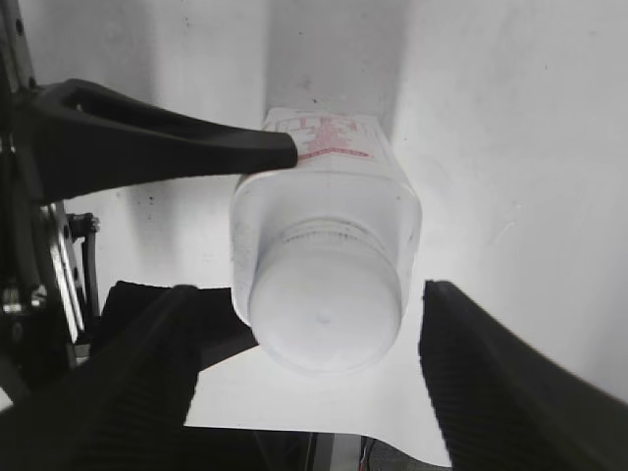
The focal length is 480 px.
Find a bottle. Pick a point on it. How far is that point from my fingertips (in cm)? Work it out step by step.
Where the fingertips would meet: pixel (311, 318), depth: about 12.1 cm
Bottle: pixel (326, 230), depth: about 12.3 cm
Forward = object depth - fingertip depth = 12.3 - 12.1 = 0.2 cm
Right of the fingertips: about 0.4 cm
Down from the fingertips: about -2.2 cm
Straight-line distance = sqrt(forward^2 + right^2 + down^2) = sqrt(0.2^2 + 0.4^2 + (-2.2)^2) = 2.2 cm
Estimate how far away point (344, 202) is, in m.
0.132
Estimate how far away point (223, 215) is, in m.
0.239
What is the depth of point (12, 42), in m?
0.125
